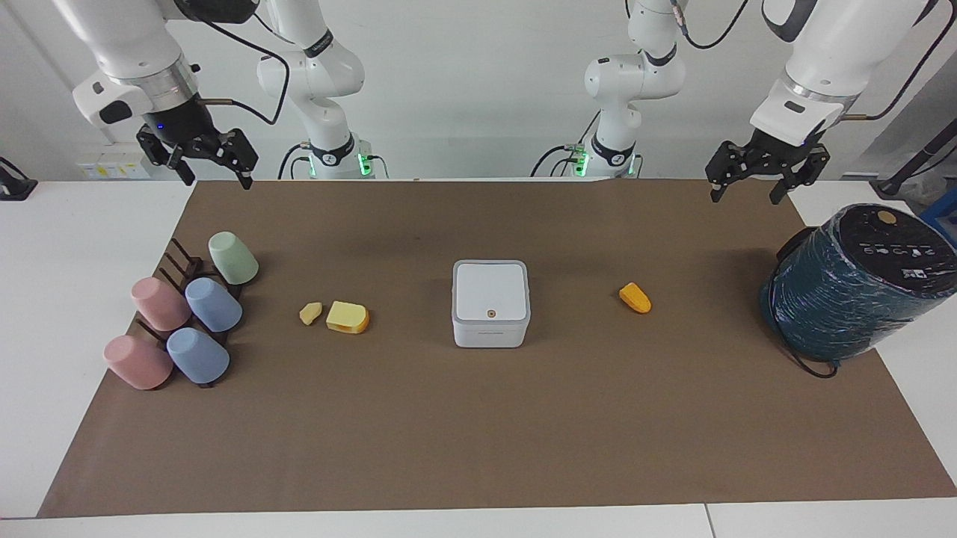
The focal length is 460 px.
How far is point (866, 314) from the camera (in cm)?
81.2
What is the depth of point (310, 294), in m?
1.02
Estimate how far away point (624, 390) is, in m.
0.91
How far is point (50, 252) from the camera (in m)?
1.07
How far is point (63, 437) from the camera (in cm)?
83.0
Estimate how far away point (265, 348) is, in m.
0.94
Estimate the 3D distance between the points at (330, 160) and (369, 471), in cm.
84.6
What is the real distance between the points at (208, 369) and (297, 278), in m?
0.27
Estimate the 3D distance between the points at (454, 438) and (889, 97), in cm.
221.8
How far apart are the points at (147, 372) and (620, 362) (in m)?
0.91
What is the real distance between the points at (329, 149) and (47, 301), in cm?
71.2
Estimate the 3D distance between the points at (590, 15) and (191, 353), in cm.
150.3
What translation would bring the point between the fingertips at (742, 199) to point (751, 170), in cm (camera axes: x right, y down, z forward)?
-2.7, -2.9, -7.1
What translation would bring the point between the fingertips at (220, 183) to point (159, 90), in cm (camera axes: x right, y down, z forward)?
3.2, -7.5, -18.2
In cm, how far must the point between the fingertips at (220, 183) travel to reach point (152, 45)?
24.3
